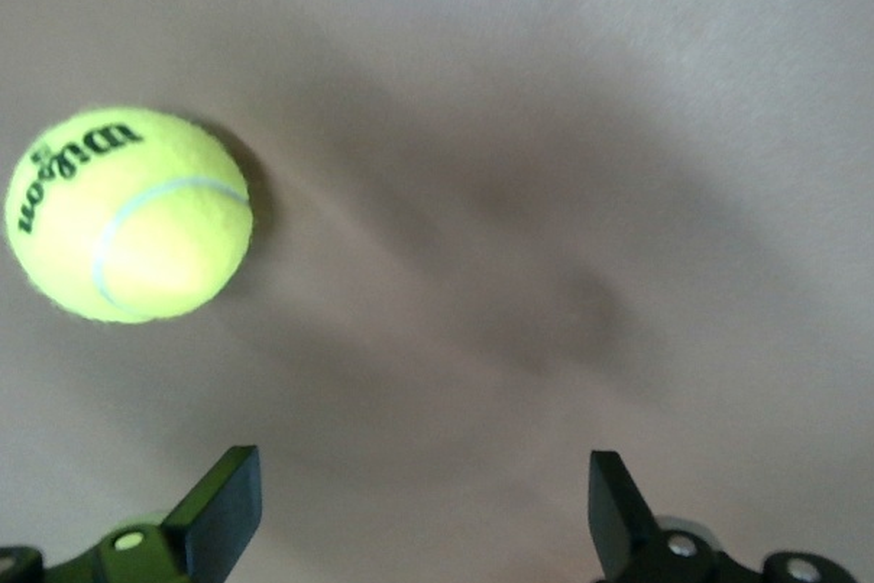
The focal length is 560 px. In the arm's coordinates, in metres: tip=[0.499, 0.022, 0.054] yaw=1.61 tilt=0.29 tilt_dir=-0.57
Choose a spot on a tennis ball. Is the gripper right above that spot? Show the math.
Tennis ball: at (128, 214)
Where the gripper would land: (461, 363)
Gap right in the picture ≈ -0.086 m
Gap up in the picture ≈ 0.071 m
Picture right, in the arm's axes = (cos(yaw), sin(yaw)) = (cos(1.61), sin(1.61)) = (-0.039, 0.999)
Picture up, in the arm's axes = (-sin(yaw), cos(yaw)) = (-0.999, -0.039)
Move = gap right × picture right + gap up × picture up = -0.086 × (-0.039, 0.999) + 0.071 × (-0.999, -0.039) = (-0.068, -0.089) m
New position = tip + move = (0.499, 0.022) + (-0.068, -0.089) = (0.431, -0.067) m
Distance to move = √((-0.068)² + (-0.089)²) = 0.112 m
Lined up (within 0.02 m)? 0.112 ≥ 0.02, so no
